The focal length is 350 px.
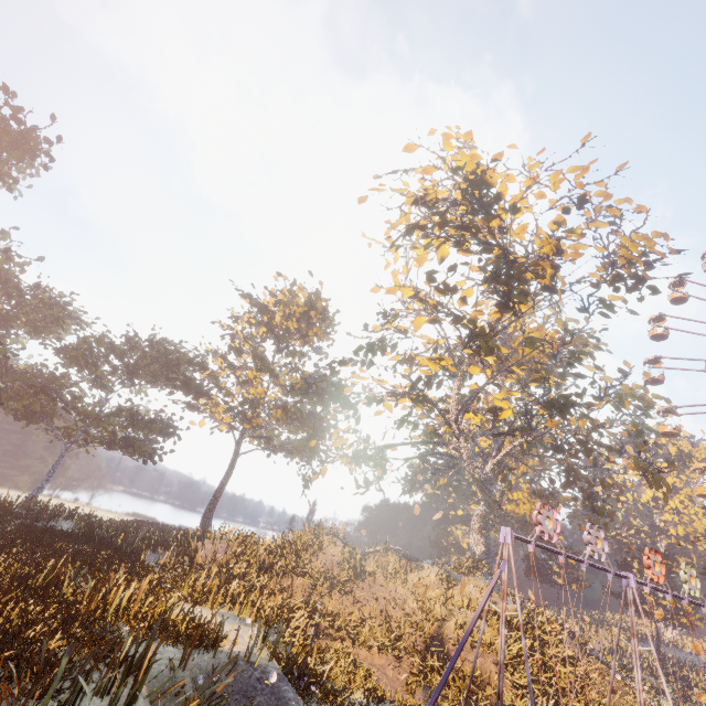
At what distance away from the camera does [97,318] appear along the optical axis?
4241 centimetres

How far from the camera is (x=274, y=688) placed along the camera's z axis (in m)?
9.86

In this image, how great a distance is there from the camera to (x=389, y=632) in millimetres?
17438

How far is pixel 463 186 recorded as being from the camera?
18734 millimetres

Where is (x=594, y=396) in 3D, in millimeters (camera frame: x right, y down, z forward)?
(14894, 2692, 21812)

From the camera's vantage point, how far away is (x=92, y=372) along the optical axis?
34156mm

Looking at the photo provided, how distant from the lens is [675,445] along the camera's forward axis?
209ft

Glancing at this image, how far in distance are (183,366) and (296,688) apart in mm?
38054

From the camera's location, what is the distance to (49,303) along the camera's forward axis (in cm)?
3622

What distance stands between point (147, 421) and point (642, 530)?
83.7m

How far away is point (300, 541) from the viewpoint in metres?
23.5

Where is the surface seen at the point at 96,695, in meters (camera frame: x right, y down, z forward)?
(-4.80, 6.41, 6.60)

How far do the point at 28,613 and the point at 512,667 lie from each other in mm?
17947

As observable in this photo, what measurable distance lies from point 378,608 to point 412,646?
3.27m

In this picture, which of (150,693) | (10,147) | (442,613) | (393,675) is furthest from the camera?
(10,147)

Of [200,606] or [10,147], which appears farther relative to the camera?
[10,147]

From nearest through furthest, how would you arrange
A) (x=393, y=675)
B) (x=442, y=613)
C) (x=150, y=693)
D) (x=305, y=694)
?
(x=150, y=693)
(x=305, y=694)
(x=393, y=675)
(x=442, y=613)

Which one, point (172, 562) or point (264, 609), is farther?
point (172, 562)

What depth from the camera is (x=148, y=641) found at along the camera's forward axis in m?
7.98

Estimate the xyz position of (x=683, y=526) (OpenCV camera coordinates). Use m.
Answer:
(60.31, 31.72, 64.44)

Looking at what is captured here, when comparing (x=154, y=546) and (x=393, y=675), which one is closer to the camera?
(x=393, y=675)

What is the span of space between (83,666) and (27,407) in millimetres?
39005

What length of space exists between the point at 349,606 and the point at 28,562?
1504 centimetres
